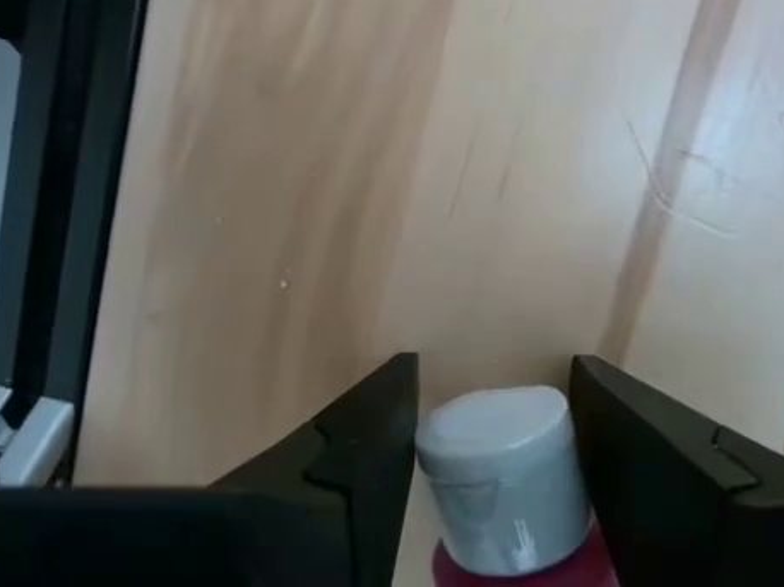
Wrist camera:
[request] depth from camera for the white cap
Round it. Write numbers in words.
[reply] Eight centimetres
